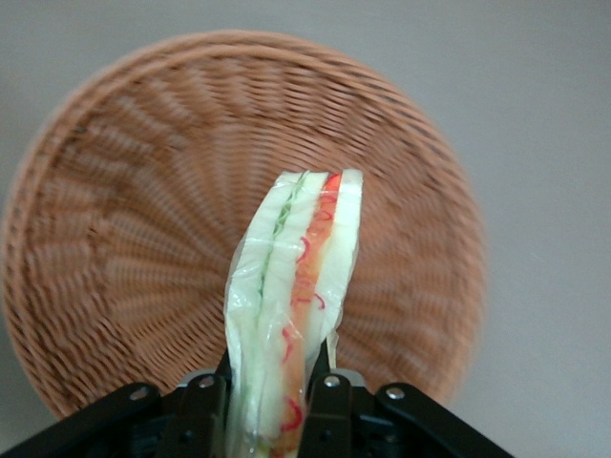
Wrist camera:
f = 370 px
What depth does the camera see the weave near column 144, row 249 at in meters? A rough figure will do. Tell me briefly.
It's 0.27 meters away.

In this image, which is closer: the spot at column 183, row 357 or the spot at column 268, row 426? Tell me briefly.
Looks like the spot at column 268, row 426.

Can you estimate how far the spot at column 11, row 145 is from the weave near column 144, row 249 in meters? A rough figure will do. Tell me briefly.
Looks like 0.12 meters.

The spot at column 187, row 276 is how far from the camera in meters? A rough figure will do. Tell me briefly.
I'd say 0.27 meters.

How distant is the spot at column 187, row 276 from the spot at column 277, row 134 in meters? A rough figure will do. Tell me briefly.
About 0.12 meters apart.

